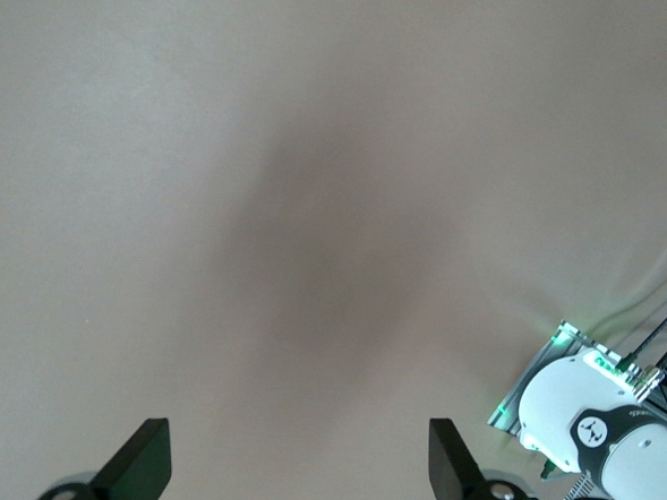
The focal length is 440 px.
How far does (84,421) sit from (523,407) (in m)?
0.594

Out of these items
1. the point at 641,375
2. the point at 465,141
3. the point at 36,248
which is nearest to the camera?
the point at 36,248

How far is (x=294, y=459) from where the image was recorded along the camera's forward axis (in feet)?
1.904

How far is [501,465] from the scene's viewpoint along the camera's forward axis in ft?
2.275

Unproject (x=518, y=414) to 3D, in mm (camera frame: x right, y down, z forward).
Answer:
(284, 253, 668)

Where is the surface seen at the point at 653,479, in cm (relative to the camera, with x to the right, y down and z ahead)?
(35.7, 25.6, 48.5)

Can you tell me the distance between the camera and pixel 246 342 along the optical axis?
514 millimetres

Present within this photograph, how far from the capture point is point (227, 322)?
0.501 metres

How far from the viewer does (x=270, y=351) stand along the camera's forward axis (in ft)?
1.726

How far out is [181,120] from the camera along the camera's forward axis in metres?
0.432

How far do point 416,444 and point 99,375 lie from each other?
0.434 meters

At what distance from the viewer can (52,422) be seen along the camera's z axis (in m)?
0.477

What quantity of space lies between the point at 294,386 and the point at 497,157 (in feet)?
1.241

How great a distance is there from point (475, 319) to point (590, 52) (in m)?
0.360

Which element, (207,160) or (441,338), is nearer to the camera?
(207,160)

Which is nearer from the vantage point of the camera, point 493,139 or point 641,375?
point 493,139

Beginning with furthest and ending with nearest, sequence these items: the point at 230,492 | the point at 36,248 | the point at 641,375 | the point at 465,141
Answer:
the point at 641,375 → the point at 230,492 → the point at 465,141 → the point at 36,248

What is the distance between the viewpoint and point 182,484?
54.3cm

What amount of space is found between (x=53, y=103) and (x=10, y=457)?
38.6 cm

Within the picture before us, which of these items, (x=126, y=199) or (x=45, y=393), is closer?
(x=126, y=199)

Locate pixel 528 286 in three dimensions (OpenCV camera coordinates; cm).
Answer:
(26.9, 5.1, 60.7)

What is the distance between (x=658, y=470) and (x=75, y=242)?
0.673 metres

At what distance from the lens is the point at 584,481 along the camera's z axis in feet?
2.487
